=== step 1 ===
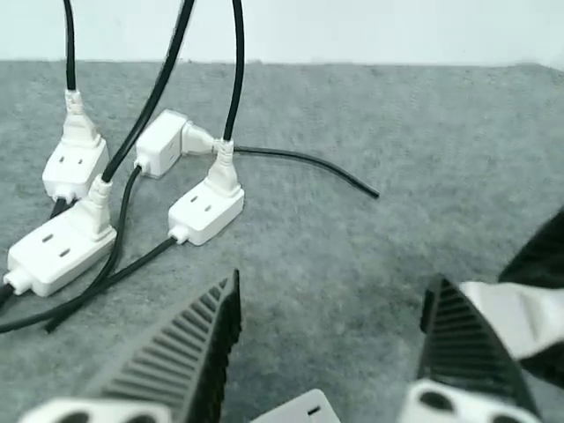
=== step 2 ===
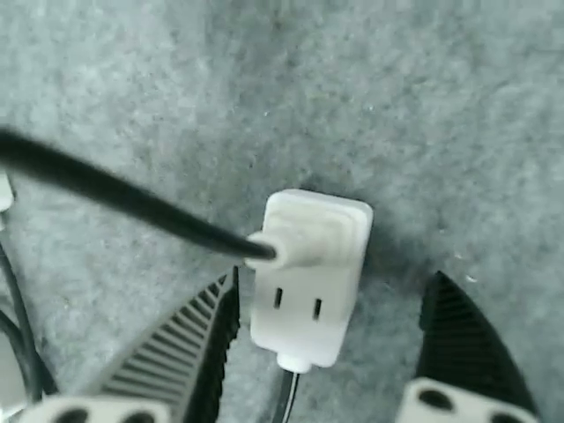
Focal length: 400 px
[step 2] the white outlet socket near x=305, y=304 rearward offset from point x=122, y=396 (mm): 35
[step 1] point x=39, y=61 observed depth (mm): 301
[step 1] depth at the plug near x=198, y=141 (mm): 256
